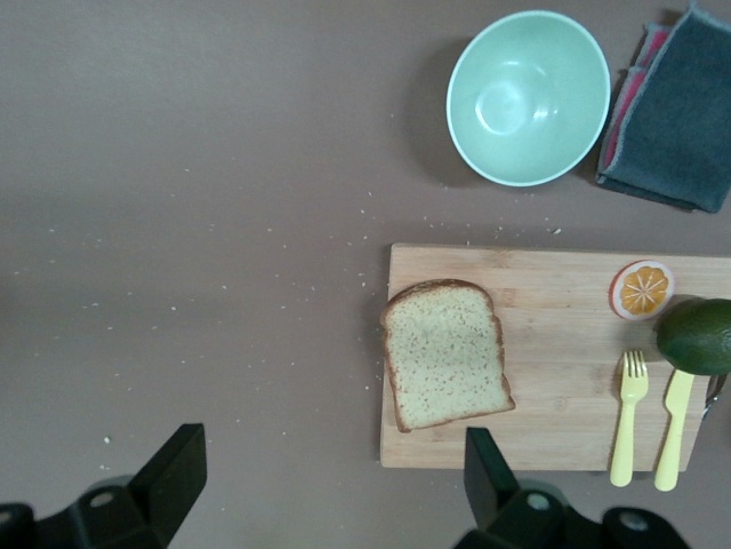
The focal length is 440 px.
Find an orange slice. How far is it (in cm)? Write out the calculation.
Location: (641, 288)
Endpoints: (609, 289), (674, 289)
Size in pixels = 674 − 609 = 65 px
True size ≈ 6.1 cm
Depth = focal length × true size ÷ size in pixels = 440 × 6.1 ÷ 65 = 41.3 cm
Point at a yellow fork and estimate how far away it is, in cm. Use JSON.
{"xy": [625, 418], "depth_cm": 44.2}
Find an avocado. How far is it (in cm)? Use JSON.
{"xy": [697, 335], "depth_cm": 36.5}
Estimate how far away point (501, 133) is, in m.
0.363
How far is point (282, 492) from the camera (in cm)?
48.8
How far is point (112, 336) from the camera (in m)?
0.430
